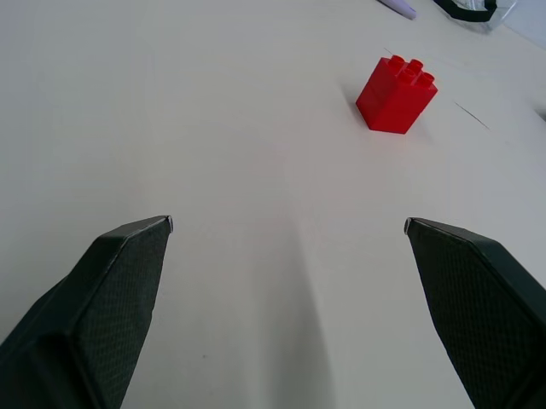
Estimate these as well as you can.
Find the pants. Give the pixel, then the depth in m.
pants not found
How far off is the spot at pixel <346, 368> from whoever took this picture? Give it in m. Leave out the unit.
0.121
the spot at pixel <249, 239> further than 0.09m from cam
yep
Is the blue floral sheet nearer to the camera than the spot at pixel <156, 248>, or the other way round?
no blue floral sheet in this image
